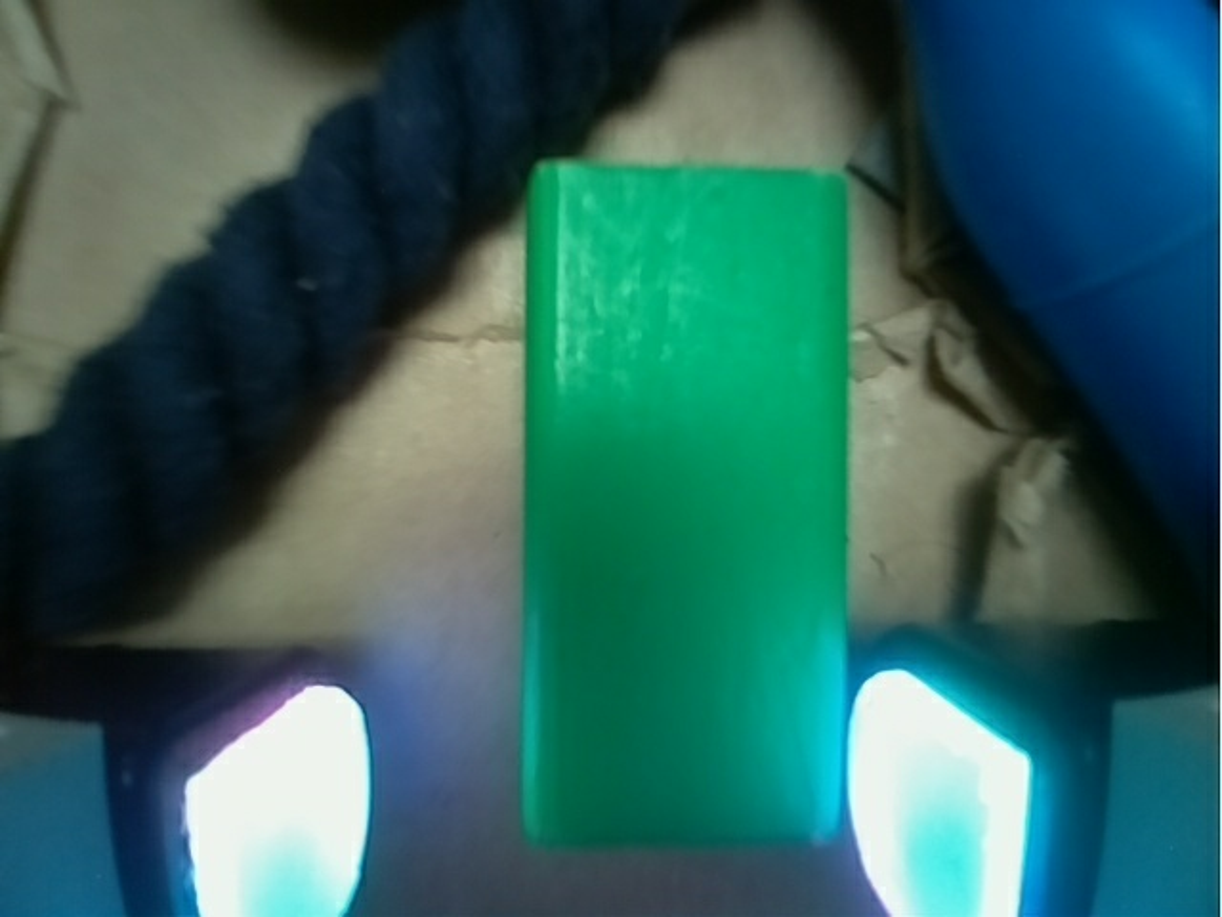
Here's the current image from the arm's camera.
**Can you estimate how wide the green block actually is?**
1.1 in

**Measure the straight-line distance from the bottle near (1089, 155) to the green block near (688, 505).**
1.7 in

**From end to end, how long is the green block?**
2.4 in

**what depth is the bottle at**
1.8 in

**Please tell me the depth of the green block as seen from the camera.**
2.2 in

